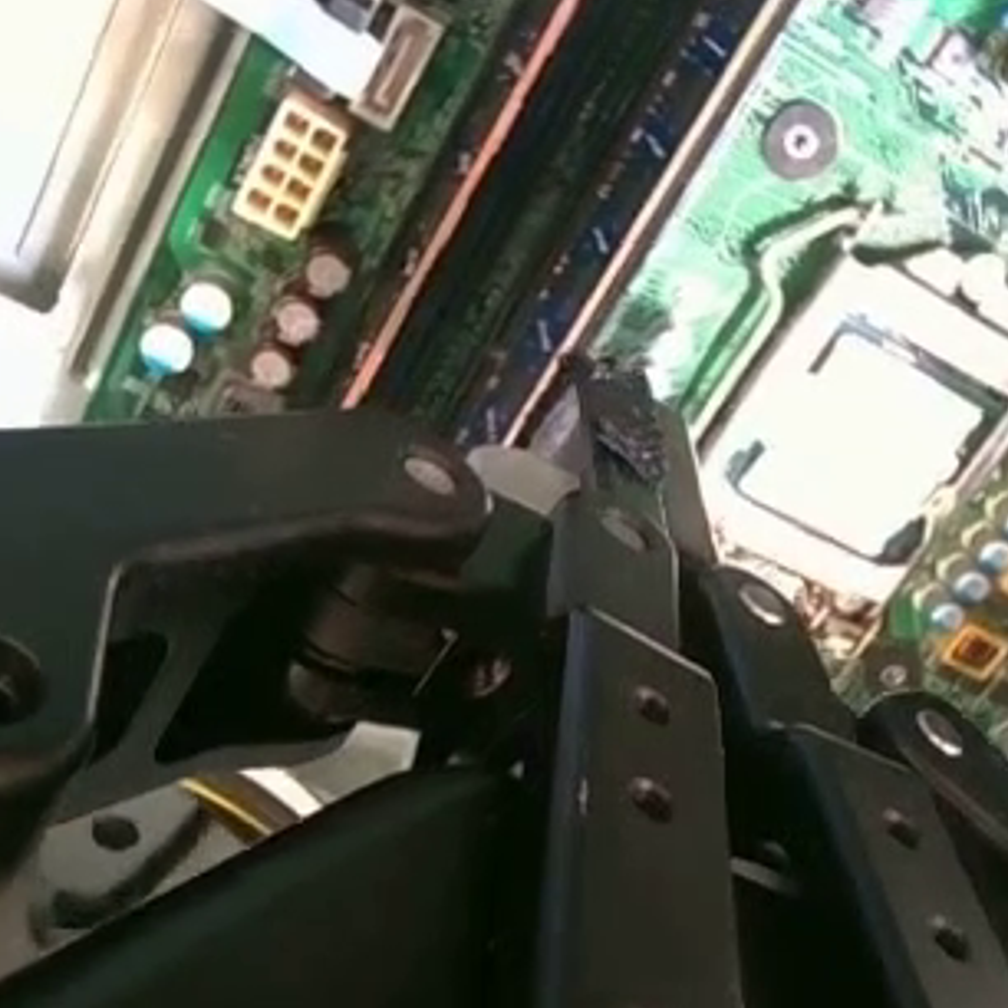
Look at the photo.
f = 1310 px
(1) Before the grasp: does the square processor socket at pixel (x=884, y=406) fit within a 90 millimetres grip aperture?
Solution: Yes
